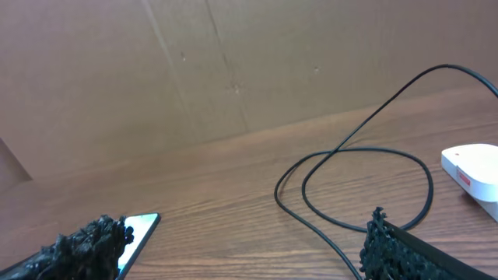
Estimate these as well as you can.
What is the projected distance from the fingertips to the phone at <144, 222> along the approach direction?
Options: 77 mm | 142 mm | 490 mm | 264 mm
264 mm
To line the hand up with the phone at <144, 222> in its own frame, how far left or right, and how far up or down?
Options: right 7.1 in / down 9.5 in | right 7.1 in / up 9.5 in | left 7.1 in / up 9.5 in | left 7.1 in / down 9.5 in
left 7.1 in / down 9.5 in
